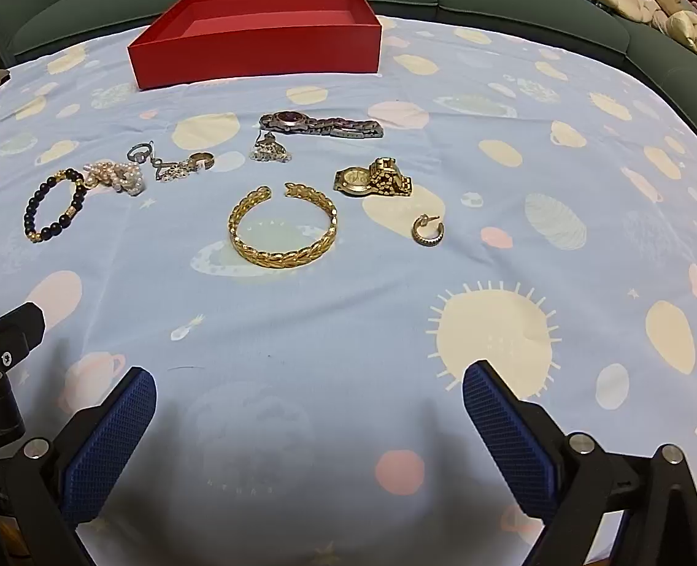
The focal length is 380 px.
(1) nearer the camera? the spot at pixel [282, 438] or the spot at pixel [340, 291]
Use a full sentence.
Solution: Between the spot at pixel [340, 291] and the spot at pixel [282, 438], the nearer to the camera turns out to be the spot at pixel [282, 438].
(2) How much further from the lens than the spot at pixel [521, 201] is the spot at pixel [588, 137], in centimeters? Use a full sentence.
Solution: The extra depth of the spot at pixel [588, 137] over the spot at pixel [521, 201] is 6.1 cm.
(3) Distance of the spot at pixel [112, 118] from the lens, in centimeters? Use a full sentence.
Solution: From the lens, the spot at pixel [112, 118] is about 27.1 cm away.
(4) Estimate how far from the lens the spot at pixel [116, 519] is. Use centimeters. Use a full sentence.
Solution: The spot at pixel [116, 519] lies at roughly 11.0 cm from the camera.
(5) From where this photo was taken, how far away is the spot at pixel [587, 327], in centimeters? Use a full sentence.
Solution: The camera sees the spot at pixel [587, 327] at a depth of 17.5 cm.
(6) How far is the spot at pixel [588, 137] to the spot at pixel [116, 519], in centimeters? Use a full sentence.
Solution: The spot at pixel [588, 137] and the spot at pixel [116, 519] sit about 43.4 cm from each other.
